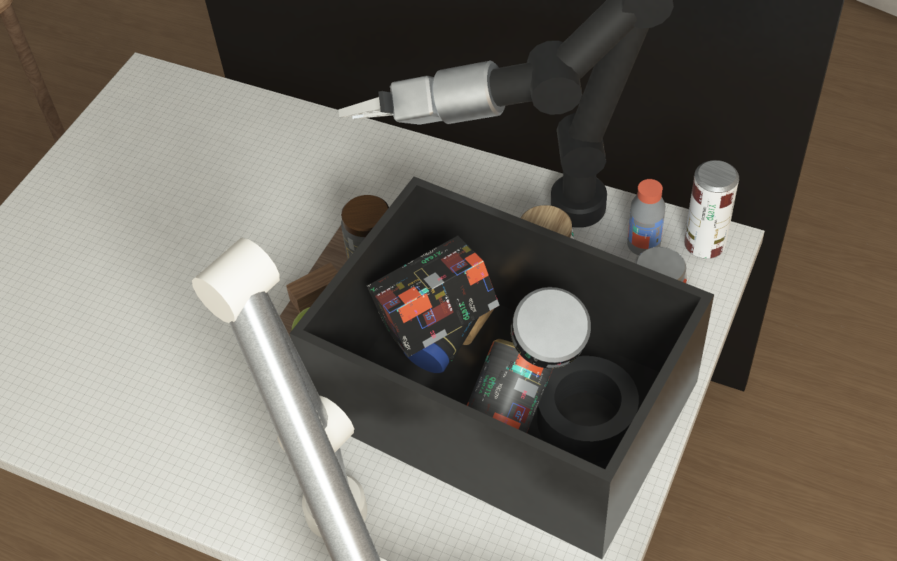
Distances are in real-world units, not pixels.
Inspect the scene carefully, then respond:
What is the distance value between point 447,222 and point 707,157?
0.542 meters

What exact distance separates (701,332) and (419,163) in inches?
20.80

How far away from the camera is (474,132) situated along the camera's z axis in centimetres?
199.4

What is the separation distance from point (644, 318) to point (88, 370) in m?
0.682

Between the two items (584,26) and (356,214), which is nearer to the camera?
(584,26)

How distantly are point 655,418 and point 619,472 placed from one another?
9.9 centimetres

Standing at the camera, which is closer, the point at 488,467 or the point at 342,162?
the point at 488,467

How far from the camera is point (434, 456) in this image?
4.397ft

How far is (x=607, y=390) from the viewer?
141.6 centimetres

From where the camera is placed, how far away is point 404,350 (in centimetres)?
134.6

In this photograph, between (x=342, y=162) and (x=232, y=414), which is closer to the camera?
(x=232, y=414)

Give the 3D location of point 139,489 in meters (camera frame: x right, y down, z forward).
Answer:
(-0.355, 0.240, 1.393)

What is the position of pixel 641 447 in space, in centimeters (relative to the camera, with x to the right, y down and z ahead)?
(20.1, 17.3, 126.1)

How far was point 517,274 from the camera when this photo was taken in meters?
1.457

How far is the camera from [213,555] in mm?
1362

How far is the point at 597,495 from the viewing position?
3.965 feet

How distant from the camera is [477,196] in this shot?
1.647 metres

